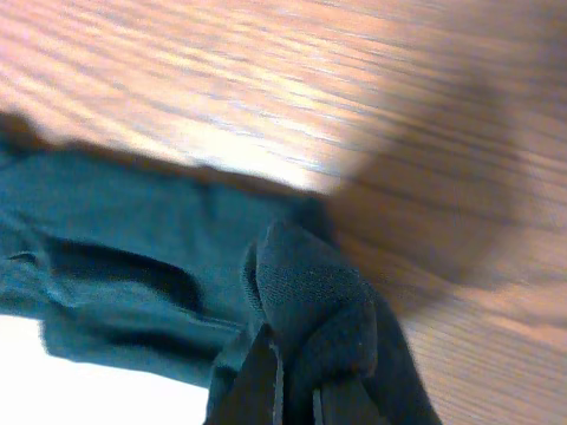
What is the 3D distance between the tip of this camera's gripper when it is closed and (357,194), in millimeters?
127

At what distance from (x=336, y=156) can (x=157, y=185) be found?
0.353 ft

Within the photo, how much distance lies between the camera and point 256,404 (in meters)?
0.06

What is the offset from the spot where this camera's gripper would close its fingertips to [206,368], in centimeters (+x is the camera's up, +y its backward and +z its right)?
(-6.3, -14.5, -5.1)

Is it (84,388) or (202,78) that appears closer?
(202,78)

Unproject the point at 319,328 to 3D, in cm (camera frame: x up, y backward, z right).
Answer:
(-2.6, -8.4, 0.8)

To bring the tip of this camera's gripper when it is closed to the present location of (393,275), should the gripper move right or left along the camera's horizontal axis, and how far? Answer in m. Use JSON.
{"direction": "right", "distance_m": 0.058}

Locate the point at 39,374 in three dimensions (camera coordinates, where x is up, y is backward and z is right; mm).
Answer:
(-119, -287, -179)

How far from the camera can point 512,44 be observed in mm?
178

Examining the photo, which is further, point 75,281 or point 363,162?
point 75,281

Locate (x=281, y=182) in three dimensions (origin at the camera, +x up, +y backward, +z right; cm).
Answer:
(1.7, -21.8, -0.1)

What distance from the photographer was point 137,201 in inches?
9.26

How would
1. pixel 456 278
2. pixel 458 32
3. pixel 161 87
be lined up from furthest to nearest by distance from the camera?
pixel 161 87 > pixel 456 278 > pixel 458 32

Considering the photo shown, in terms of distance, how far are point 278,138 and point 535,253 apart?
148 millimetres

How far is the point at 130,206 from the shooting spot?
0.24m

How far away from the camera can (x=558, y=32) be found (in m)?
0.17

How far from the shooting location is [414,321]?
0.696 feet

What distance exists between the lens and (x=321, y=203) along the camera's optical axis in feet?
0.70

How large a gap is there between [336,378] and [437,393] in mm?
185

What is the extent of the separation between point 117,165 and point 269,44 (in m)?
0.12

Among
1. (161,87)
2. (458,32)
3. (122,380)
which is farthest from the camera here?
(122,380)

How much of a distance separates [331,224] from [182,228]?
0.09 meters

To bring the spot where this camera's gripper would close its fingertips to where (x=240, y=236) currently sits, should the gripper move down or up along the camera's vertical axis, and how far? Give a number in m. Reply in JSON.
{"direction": "up", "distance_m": 0.021}

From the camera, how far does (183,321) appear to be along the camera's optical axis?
24.0cm

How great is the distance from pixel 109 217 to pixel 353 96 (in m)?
0.16

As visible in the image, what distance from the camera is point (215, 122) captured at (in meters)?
0.22
